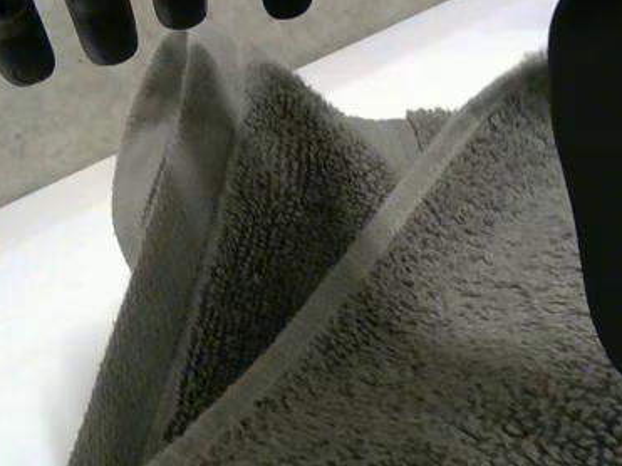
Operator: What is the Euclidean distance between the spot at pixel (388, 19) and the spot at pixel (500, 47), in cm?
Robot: about 19.3 cm
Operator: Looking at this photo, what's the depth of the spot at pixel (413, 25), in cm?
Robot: about 69.7 cm
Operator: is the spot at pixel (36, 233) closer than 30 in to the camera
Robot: yes
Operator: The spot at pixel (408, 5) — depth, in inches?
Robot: about 28.8 in
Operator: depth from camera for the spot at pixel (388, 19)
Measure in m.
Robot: about 0.723 m
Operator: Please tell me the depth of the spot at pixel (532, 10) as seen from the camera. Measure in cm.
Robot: about 63.2 cm
